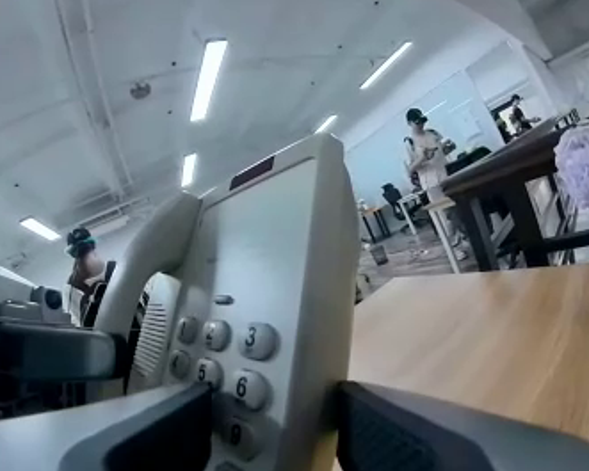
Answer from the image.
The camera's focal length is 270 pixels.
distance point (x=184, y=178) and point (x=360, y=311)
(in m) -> 4.62 m
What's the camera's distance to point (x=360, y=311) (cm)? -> 80 cm
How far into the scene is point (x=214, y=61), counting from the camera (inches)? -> 88 in
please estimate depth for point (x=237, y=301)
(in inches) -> 4 in
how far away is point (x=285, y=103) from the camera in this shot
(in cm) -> 511 cm
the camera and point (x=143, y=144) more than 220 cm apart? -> yes
